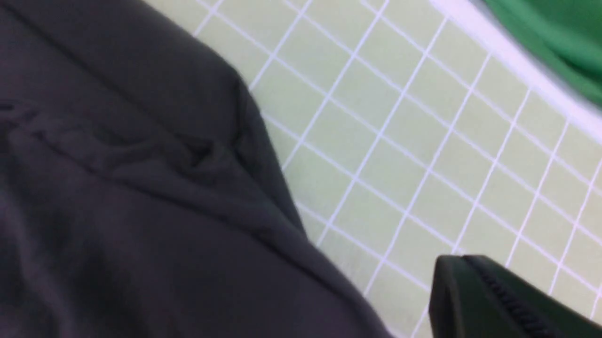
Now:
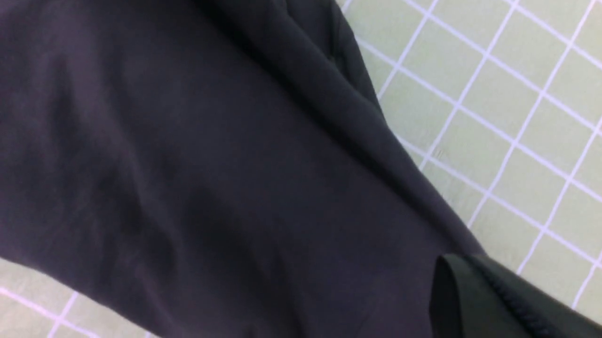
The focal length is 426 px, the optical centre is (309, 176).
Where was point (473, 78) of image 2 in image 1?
[369, 152]
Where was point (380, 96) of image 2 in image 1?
[283, 165]
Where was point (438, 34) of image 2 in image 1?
[337, 112]
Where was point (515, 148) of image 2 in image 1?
[406, 216]
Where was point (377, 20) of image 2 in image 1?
[282, 95]
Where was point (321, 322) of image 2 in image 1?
out of view
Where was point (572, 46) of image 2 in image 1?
[452, 127]
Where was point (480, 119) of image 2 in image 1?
[375, 189]
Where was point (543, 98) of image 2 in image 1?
[429, 172]
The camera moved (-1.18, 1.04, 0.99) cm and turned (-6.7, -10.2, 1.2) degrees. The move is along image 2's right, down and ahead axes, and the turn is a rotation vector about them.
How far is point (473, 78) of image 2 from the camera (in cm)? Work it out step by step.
In image 1: (369, 152)
Lens distortion: small
Without the rotation = (369, 152) rotated by (6.7, 10.2, -1.2) degrees = (450, 97)
Parallax in x = 450 − 473 = -23 px
Pixels from centre = 450 − 309 = 141 px
Depth = (focal length × move right − pixels from centre × move ahead) ÷ parallax = (426 × (-1.18) − 141 × 0.99) ÷ (-23) = (-502.68 − 139.59) ÷ (-23) = -642.27 ÷ (-23) = 27.9 cm
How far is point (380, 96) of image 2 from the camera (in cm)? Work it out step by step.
In image 1: (283, 165)
Lens distortion: small
Without the rotation = (283, 165) rotated by (6.7, 10.2, -1.2) degrees = (359, 114)
Parallax in x = 359 − 380 = -21 px
Pixels from centre = 359 − 309 = 50 px
Depth = (focal length × move right − pixels from centre × move ahead) ÷ parallax = (426 × (-1.18) − 50 × 0.99) ÷ (-21) = (-502.68 − 49.5) ÷ (-21) = -552.18 ÷ (-21) = 26.3 cm
